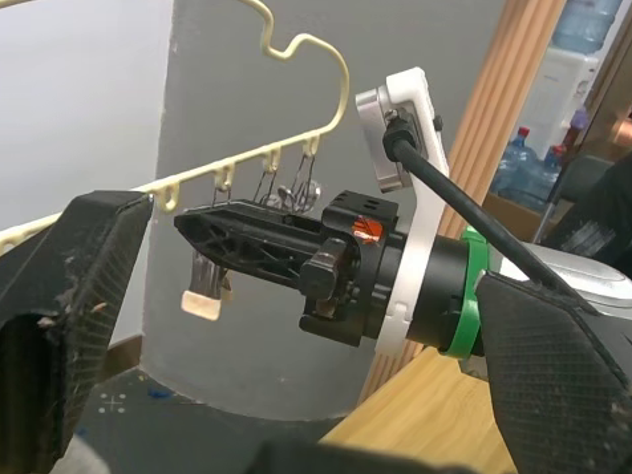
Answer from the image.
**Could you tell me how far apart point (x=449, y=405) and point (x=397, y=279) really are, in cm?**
34.3

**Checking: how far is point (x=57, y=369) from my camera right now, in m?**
0.064

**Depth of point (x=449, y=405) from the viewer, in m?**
0.527

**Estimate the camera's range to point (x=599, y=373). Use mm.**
74

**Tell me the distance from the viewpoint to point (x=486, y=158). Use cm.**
55.4

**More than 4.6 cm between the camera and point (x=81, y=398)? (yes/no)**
Yes.

